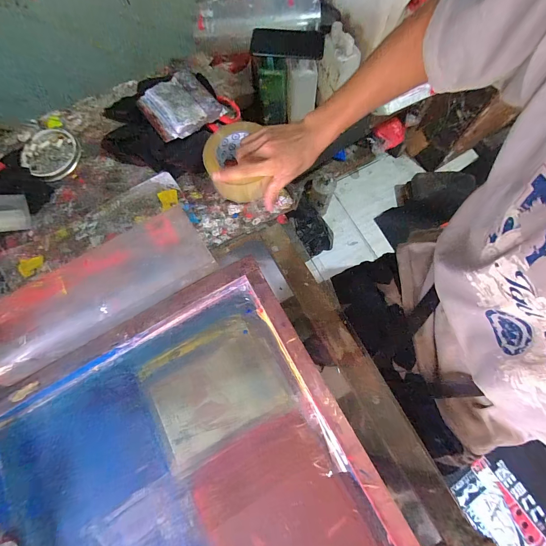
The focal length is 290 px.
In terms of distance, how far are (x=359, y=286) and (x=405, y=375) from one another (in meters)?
0.153

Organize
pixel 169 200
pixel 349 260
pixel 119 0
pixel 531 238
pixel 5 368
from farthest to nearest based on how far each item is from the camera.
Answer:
pixel 349 260 > pixel 119 0 > pixel 169 200 > pixel 5 368 > pixel 531 238

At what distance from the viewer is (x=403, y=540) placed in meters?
0.320

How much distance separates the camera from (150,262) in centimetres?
42.1

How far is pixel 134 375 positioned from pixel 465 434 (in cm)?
48.9

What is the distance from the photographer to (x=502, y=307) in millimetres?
289

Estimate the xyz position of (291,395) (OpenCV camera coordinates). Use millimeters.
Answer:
(25, 168, 395)

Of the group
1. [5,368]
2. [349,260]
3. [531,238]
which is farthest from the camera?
[349,260]

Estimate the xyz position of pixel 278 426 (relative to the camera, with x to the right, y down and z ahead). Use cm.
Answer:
(0.8, 20.7, 38.7)

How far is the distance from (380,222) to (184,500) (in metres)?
1.070

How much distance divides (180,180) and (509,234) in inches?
17.92

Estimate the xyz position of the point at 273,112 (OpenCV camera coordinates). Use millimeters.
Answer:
(2, -446, 797)

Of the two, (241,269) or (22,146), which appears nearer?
(241,269)

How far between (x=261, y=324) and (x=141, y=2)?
0.878 metres

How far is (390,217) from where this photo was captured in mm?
1143

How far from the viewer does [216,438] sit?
384 mm

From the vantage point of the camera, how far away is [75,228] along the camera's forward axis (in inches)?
18.89

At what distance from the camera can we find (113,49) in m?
0.793

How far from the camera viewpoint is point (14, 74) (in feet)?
2.391

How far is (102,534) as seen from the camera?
360 millimetres

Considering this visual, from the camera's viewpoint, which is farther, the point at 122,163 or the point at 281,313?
the point at 122,163

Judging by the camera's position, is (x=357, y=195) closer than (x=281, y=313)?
No

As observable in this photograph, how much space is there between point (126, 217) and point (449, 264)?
49.5 cm
